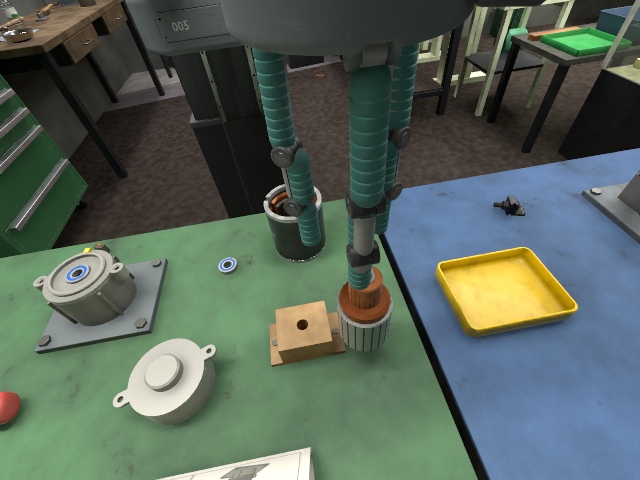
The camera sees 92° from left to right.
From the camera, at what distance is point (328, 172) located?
206.4 centimetres

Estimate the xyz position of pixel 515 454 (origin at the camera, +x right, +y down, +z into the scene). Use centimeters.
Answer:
(18.1, 19.9, 28.5)

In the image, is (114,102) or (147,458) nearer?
(147,458)

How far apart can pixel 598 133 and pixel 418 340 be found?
209.4 centimetres

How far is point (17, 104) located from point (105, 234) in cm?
75.0

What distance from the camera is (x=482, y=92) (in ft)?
7.48

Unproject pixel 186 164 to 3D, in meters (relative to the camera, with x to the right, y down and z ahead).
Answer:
(-0.992, -0.561, 2.287)

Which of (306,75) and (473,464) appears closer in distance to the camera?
(473,464)

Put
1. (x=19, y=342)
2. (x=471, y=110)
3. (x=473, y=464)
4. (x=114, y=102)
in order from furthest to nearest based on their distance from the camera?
1. (x=114, y=102)
2. (x=471, y=110)
3. (x=19, y=342)
4. (x=473, y=464)

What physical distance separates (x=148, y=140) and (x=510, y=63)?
277.2cm

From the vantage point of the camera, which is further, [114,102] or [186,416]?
[114,102]

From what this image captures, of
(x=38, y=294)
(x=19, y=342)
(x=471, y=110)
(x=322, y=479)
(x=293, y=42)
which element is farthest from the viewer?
(x=471, y=110)

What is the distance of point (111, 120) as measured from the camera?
2942 millimetres

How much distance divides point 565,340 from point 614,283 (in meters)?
0.12

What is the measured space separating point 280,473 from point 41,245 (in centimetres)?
188.4

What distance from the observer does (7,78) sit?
206.0cm

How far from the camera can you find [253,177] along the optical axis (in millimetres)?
918

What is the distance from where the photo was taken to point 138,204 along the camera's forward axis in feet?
6.58

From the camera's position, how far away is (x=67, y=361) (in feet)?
1.27

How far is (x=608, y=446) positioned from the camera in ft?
0.93

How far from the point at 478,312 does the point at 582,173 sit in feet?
1.24

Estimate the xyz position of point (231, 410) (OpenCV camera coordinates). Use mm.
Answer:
(-95, 184, 331)

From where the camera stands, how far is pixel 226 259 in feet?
1.54
